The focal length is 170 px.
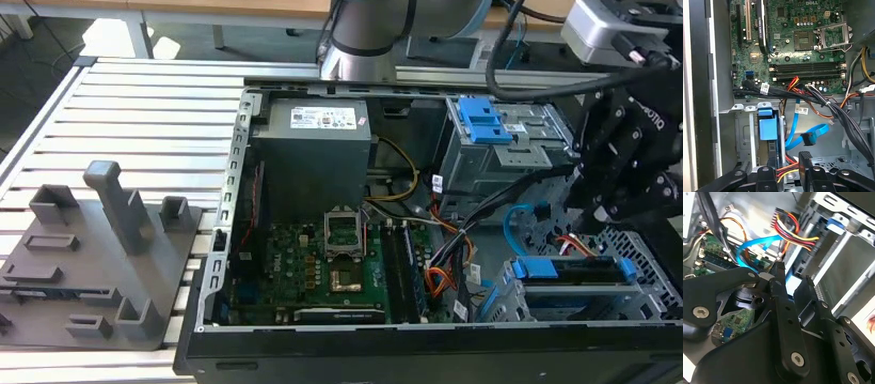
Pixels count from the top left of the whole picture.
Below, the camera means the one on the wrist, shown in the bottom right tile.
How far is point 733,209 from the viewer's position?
0.989ft

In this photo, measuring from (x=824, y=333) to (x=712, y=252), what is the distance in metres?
0.306

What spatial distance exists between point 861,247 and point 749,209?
0.206 metres

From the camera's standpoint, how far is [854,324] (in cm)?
11.5

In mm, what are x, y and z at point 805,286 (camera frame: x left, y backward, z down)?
(-23, -143, -1)

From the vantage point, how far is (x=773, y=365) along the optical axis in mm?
63

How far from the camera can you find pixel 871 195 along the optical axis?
0.138m

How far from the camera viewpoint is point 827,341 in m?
0.085

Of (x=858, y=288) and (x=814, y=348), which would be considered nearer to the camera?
(x=814, y=348)

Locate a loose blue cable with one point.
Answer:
[768, 240]

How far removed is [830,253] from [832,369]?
0.143 metres

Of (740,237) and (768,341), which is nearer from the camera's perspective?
(768,341)

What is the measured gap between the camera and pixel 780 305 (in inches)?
3.50

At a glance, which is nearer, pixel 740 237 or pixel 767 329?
pixel 767 329

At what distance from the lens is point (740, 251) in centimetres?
20.4

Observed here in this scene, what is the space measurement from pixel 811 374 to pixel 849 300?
154 mm

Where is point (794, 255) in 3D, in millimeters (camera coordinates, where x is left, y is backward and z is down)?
(-19, -198, -39)

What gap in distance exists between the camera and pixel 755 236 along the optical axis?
33.0 centimetres
